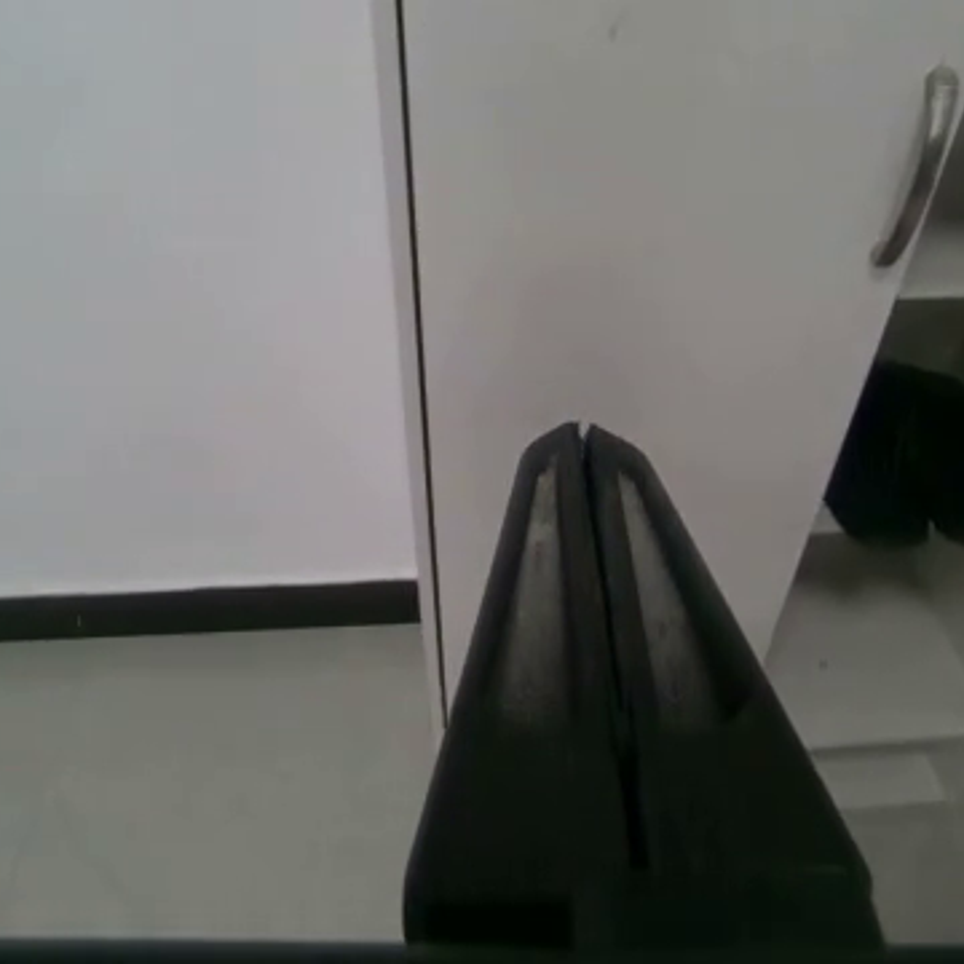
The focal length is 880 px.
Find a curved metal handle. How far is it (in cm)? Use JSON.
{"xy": [938, 81], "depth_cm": 35.5}
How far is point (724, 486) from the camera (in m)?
0.52
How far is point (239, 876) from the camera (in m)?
0.81
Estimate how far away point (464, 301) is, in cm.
39.9
